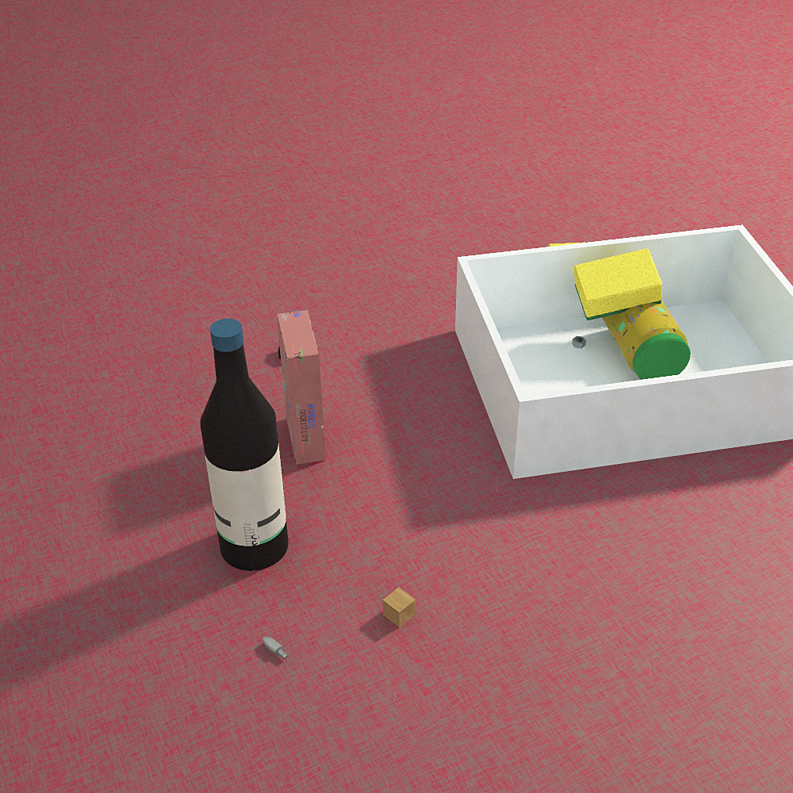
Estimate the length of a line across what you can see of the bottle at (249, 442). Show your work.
Physical size ≈ 7.4 cm
Edges: (203, 449), (277, 439)
Size in pixels = √((277 − 203)² + (449 − 439)²) = 75 px
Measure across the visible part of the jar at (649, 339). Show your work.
Physical size ≈ 7.8 cm
Edges: (623, 355), (677, 324)
Size in pixels = √((677 − 623)² + (355 − 324)²) = 62 px
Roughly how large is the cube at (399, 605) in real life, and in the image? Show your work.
Physical size ≈ 3.3 cm
Edges: (387, 618), (410, 595)
Size in pixels = √((410 − 387)² + (618 − 595)²) = 33 px
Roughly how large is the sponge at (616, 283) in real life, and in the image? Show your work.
Physical size ≈ 10.5 cm
Edges: (578, 293), (658, 274)
Size in pixels = √((658 − 578)² + (293 − 274)²) = 82 px
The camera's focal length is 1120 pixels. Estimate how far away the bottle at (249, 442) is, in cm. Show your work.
Distance from the camera = focal length × physical size / size in pixels = 1120 × 7.4 / 75 = 110.5 cm
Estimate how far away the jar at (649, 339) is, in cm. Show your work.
Distance from the camera = focal length × physical size / size in pixels = 1120 × 7.8 / 62 = 140.9 cm
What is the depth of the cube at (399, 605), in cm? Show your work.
Distance from the camera = focal length × physical size / size in pixels = 1120 × 3.3 / 33 = 112.0 cm
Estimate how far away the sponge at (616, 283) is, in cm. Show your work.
Distance from the camera = focal length × physical size / size in pixels = 1120 × 10.5 / 82 = 143.4 cm
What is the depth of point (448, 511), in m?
1.287
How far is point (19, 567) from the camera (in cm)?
122.7
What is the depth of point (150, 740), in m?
1.061
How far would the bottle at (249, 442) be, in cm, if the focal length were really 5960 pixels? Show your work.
Distance from the camera = focal length × physical size / size in pixels = 5960 × 7.4 / 75 = 588.1 cm
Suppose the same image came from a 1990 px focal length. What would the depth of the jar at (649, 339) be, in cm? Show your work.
Distance from the camera = focal length × physical size / size in pixels = 1990 × 7.8 / 62 = 250.4 cm
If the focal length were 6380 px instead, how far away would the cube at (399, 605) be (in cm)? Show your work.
Distance from the camera = focal length × physical size / size in pixels = 6380 × 3.3 / 33 = 638.0 cm
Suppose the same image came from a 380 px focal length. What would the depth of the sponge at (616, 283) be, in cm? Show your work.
Distance from the camera = focal length × physical size / size in pixels = 380 × 10.5 / 82 = 48.7 cm
